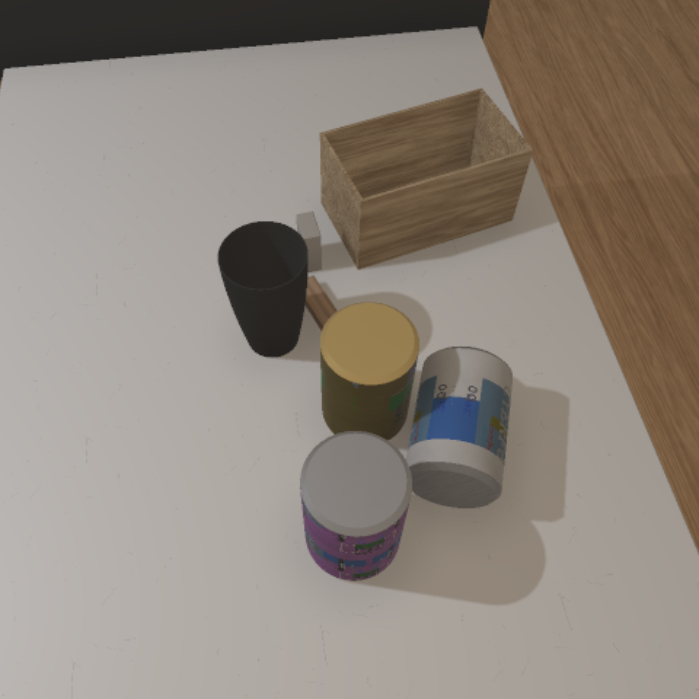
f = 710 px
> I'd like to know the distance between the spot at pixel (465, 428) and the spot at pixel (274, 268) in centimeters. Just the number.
22.3
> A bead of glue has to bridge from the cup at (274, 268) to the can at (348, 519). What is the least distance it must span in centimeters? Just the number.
12.8
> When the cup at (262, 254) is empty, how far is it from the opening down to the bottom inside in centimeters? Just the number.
11.2
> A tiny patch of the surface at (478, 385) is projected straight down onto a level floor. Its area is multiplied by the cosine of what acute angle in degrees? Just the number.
11
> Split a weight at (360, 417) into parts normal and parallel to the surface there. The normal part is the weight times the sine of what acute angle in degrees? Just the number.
0
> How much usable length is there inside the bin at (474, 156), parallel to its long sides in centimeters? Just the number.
16.8
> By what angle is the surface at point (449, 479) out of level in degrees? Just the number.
90
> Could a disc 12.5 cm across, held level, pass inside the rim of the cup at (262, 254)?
nope
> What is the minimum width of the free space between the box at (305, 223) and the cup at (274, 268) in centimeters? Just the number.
4.8
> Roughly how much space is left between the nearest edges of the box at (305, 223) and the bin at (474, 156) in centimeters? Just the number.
2.9
